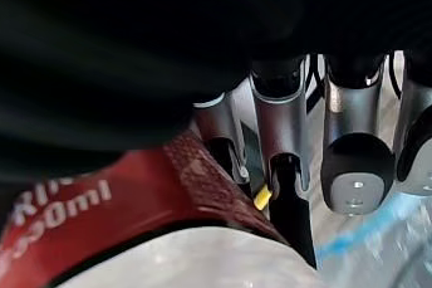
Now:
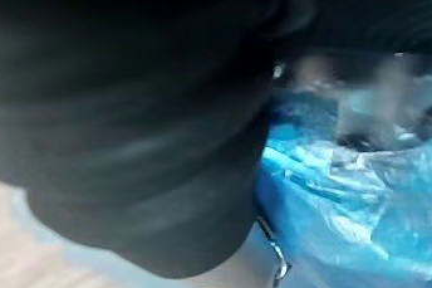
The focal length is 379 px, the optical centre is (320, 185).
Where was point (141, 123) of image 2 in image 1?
on the gripper
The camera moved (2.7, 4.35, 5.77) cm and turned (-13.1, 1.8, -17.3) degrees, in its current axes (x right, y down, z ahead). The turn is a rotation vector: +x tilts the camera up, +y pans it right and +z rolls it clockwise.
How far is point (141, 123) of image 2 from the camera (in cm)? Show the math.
Same point in image 1: it moves with the camera, so can't triangulate
Depth ~ 4.9 cm
